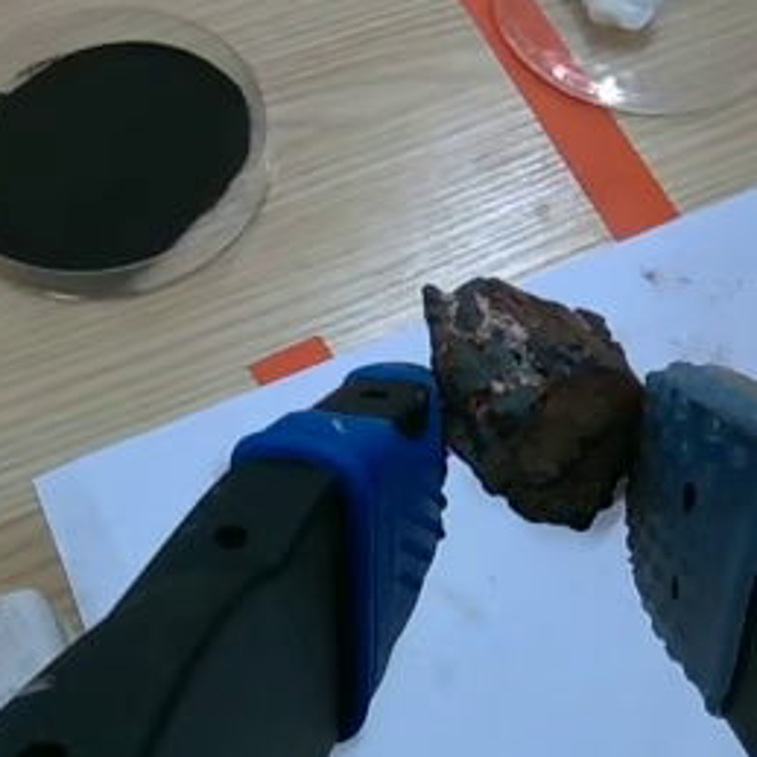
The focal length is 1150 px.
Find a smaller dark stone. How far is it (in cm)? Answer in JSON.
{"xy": [542, 396], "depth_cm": 14.4}
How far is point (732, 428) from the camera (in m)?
0.122
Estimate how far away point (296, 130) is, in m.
0.317
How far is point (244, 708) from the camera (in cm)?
9.6
